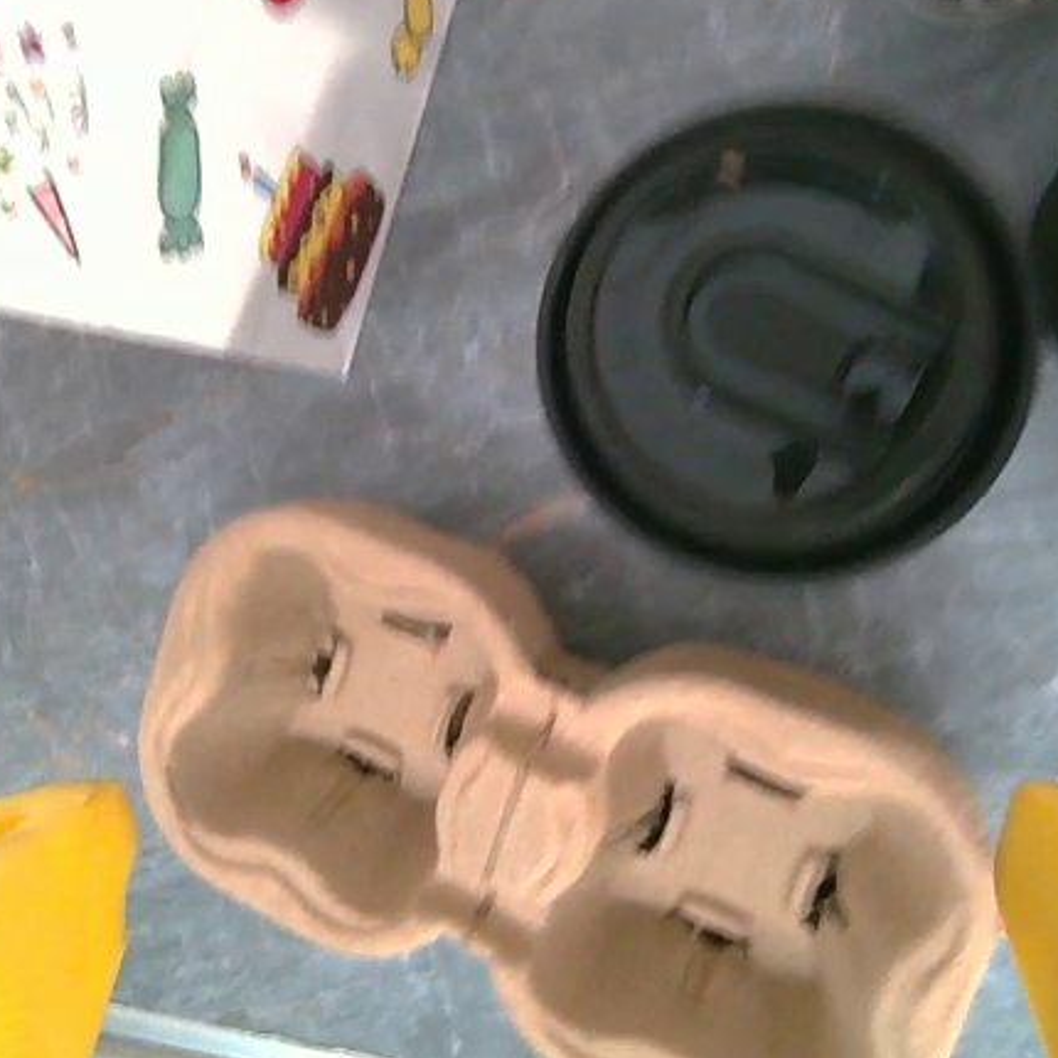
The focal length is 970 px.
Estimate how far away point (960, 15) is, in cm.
26.4
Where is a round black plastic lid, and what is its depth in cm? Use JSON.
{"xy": [788, 343], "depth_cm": 15.9}
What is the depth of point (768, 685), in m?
0.220
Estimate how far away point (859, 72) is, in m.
0.274
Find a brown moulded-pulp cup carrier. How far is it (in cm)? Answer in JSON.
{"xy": [707, 859], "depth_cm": 25.7}
